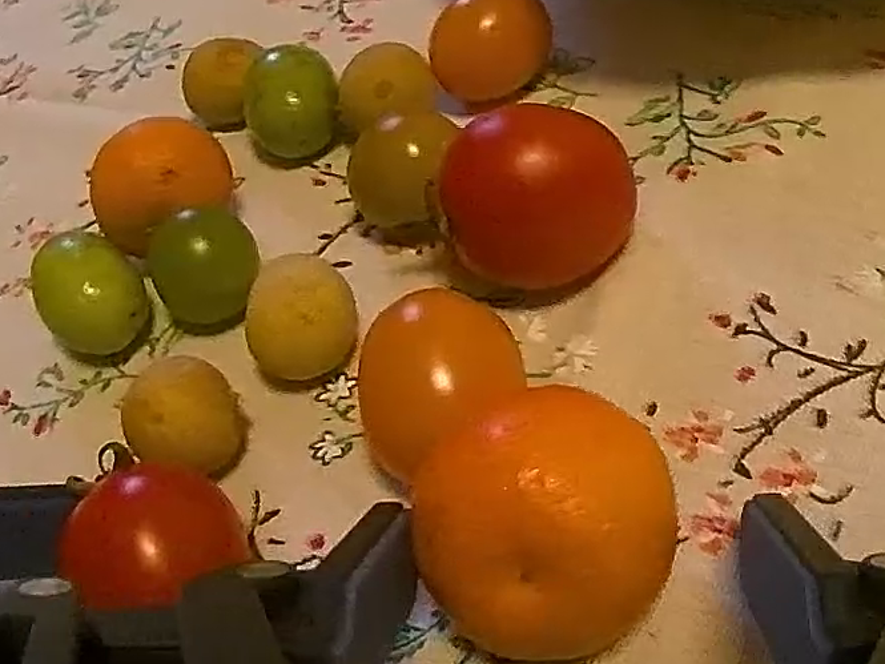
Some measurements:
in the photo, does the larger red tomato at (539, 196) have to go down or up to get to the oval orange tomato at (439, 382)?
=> down
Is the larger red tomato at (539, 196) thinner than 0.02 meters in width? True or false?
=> false
